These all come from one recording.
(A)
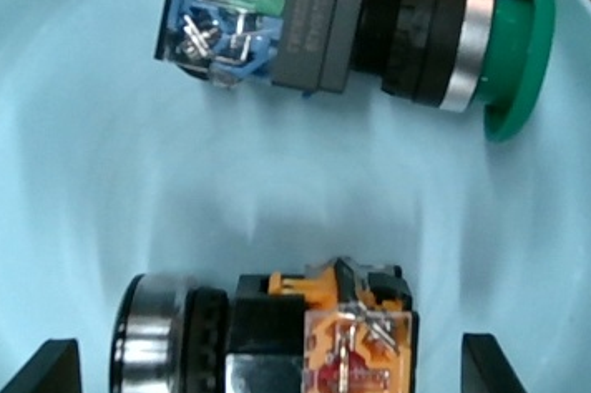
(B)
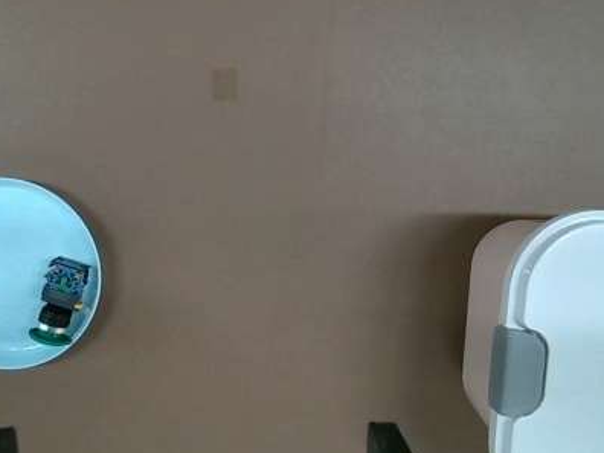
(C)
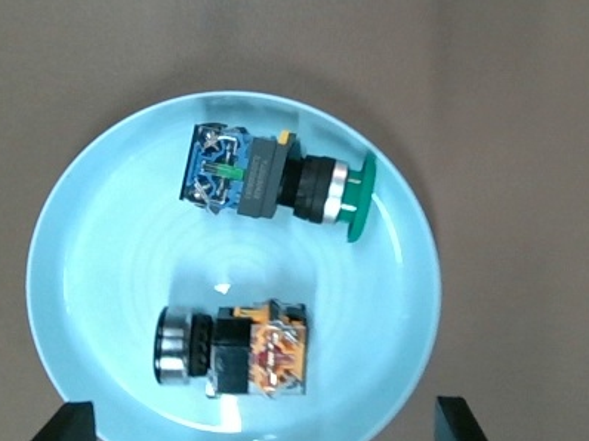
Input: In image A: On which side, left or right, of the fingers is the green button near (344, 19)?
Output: right
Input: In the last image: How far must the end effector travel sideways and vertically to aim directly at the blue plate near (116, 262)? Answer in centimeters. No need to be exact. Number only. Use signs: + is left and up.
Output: +8, +2
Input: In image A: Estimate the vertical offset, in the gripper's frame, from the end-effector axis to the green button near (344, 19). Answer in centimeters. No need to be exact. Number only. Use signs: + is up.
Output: +8
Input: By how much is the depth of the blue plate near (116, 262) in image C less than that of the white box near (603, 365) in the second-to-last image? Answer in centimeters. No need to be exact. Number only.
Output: 16
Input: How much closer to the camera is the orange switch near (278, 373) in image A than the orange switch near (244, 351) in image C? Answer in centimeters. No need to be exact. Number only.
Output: 11
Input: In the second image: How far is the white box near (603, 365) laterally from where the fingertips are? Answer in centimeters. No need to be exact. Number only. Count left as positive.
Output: -28
